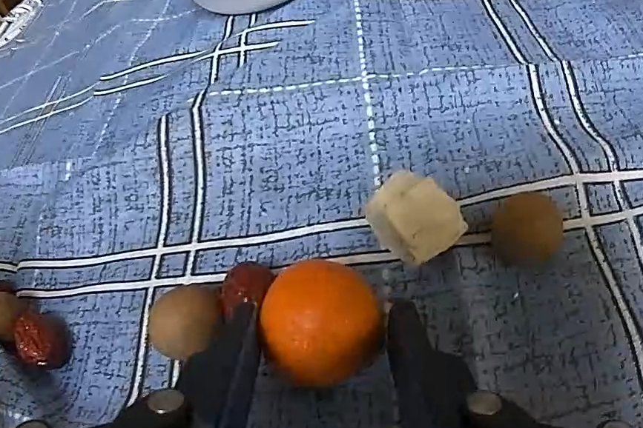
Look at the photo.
Q: To pass between the red date and the small brown fruit located at (19, 323) without going around either, which side of the red date should the fingers skim past, right or left?
A: left
Q: If the camera pans right, does the brown round fruit located at (182, 321) leave the frame earlier or later than whatever is at the centre right now?
A: earlier
Q: If the small brown fruit located at (19, 323) were pushed straight toward the brown round fruit located at (182, 321), which way would it move from the camera's view, left or right?
A: right
Q: Pushing the red date over toward the pale cube located at (416, 216): right or left, camera view?
A: right
